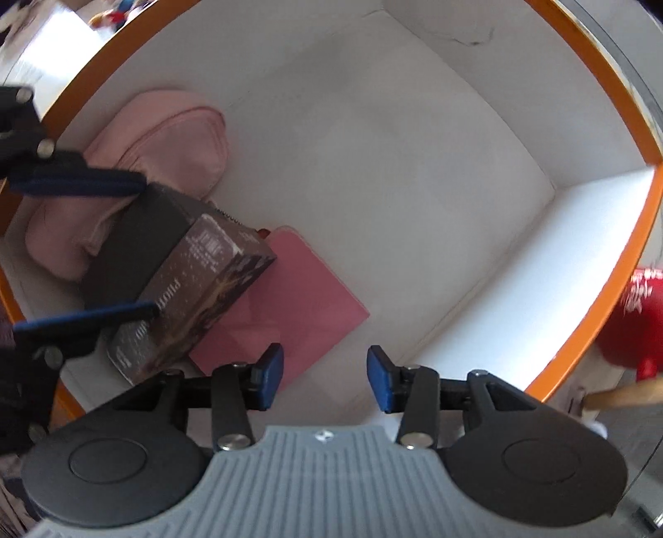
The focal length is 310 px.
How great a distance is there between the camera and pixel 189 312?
11.9 cm

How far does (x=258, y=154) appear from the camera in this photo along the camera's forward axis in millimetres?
174

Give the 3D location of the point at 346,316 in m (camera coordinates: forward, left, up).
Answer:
(0.179, -0.011, -0.021)

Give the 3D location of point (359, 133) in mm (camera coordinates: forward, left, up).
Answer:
(174, -19, 89)

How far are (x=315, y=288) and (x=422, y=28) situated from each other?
203 millimetres

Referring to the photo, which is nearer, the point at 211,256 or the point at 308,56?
the point at 211,256

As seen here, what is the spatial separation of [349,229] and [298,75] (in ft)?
0.357

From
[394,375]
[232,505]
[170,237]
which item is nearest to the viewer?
[232,505]

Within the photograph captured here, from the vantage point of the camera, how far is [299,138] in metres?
0.173

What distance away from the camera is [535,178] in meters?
0.179

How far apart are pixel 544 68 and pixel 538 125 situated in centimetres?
4.7

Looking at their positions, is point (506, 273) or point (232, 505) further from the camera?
point (506, 273)

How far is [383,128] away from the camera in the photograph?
0.175 meters

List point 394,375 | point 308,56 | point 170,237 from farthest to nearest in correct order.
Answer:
point 308,56 > point 170,237 > point 394,375

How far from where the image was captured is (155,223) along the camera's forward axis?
0.118m

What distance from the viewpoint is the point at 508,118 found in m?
0.174

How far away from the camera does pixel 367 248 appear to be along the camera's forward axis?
6.99 inches

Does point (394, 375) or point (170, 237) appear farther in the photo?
point (170, 237)

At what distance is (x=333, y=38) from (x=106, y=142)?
0.526 feet

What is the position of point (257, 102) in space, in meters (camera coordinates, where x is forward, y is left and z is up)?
(0.171, 0.045, 0.113)

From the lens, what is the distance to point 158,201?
118 millimetres

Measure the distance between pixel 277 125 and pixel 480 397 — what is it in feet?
0.580

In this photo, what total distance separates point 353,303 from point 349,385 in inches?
2.10
